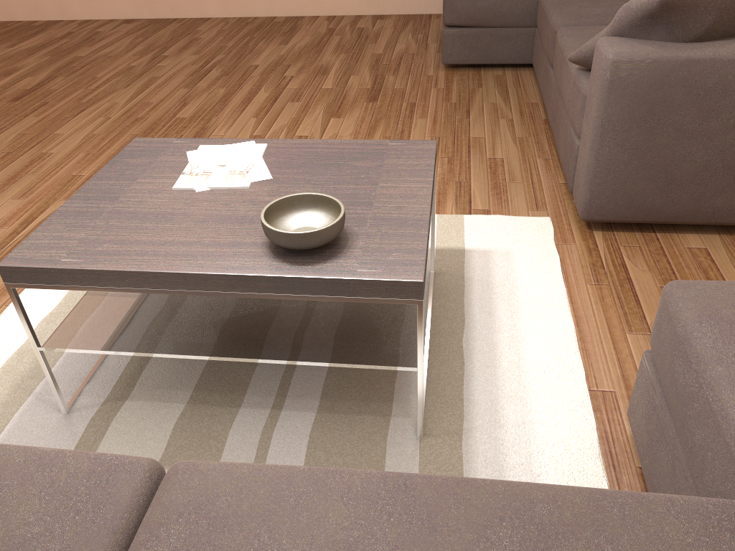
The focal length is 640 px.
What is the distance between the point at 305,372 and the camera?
2.07 meters

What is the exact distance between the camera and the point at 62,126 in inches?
160

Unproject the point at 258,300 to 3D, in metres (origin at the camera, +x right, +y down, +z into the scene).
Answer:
(-0.34, 0.08, 1.97)

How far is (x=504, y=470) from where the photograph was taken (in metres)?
1.73

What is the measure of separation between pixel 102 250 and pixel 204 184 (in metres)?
0.41

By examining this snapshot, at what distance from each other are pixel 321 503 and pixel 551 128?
2976mm

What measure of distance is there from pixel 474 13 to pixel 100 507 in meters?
4.18

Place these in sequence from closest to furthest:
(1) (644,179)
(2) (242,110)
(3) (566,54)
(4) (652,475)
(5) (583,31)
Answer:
1. (4) (652,475)
2. (1) (644,179)
3. (3) (566,54)
4. (5) (583,31)
5. (2) (242,110)

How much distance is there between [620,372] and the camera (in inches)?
79.6

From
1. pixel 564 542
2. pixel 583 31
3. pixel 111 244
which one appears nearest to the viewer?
pixel 564 542

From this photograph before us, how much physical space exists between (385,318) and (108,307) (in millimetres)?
862

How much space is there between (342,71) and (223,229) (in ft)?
11.0

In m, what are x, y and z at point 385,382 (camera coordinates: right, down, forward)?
(0.06, 0.34, 2.02)

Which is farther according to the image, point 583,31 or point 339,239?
point 583,31

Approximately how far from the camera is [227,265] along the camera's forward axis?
161 cm

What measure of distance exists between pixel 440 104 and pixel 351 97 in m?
0.62

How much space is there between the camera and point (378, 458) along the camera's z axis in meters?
1.77

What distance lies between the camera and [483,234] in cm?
274

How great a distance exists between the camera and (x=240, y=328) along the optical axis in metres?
1.86

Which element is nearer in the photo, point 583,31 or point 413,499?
point 413,499

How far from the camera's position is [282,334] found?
1.83 m

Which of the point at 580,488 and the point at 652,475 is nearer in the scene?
the point at 580,488

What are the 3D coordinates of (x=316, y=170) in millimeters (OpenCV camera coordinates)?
(-165, -338, 2048)
